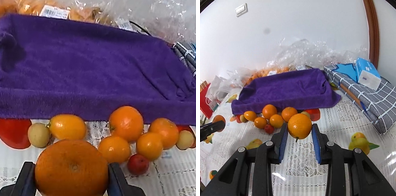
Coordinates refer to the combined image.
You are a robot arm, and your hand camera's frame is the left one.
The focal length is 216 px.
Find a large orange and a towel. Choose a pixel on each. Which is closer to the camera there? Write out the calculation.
Large orange: pixel (72, 175), depth: about 10.0 cm
Towel: pixel (85, 77), depth: about 32.2 cm
Depths: 10.0 < 32.2
Answer: large orange
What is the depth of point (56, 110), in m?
0.25
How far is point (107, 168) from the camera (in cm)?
11.0
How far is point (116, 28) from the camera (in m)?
0.41
